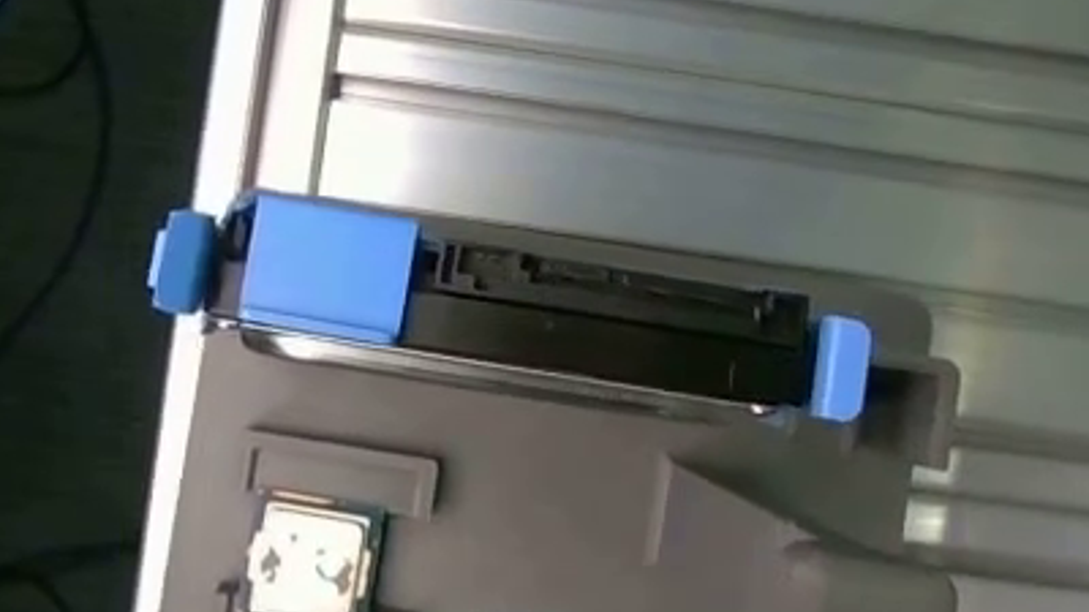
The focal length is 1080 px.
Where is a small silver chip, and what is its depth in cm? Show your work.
Location: (311, 553)
Edges: (248, 551), (371, 572)
Apparent span = sqrt((371 - 248)^2 + (572 - 551)^2) = 125 px
Actual span: about 3.5 cm
Distance = focal length * actual span / apparent span = 1080 * 3.5 / 125 = 30.2 cm
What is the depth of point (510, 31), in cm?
33.1
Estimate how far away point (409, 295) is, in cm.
17.3
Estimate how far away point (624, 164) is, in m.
0.330
